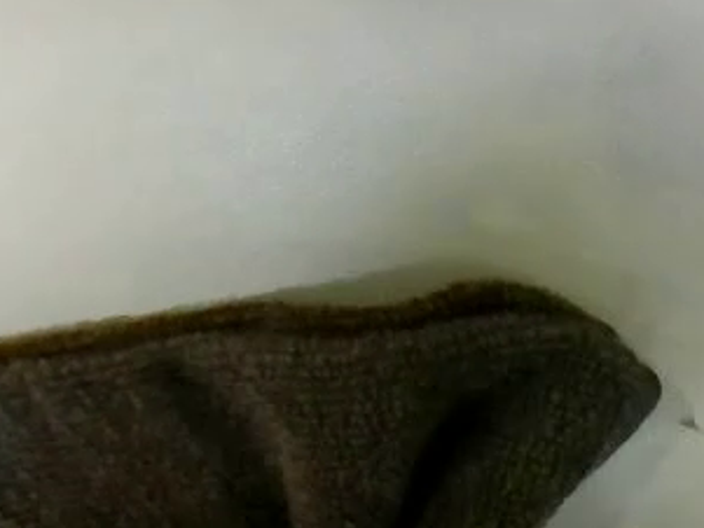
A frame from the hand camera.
> What's the camera's distance to pixel [518, 239] (inches)?
5.2 inches.
> What's the camera's distance to the cloth at [150, 466] (inches)?
5.4 inches.
> What's the camera's distance to pixel [380, 339] (inches)?
5.1 inches.
> What's the camera's distance to pixel [104, 445] (inches)?
5.5 inches.
> What's the camera's distance to pixel [185, 26] (inches)?
5.1 inches.
> What's the camera's distance to pixel [167, 52] (inches)?
5.1 inches.
> So how far away from us is pixel [64, 297] in this picture (inches)?
5.7 inches.
> Depth reading at pixel [534, 33] (inches)?
4.9 inches.
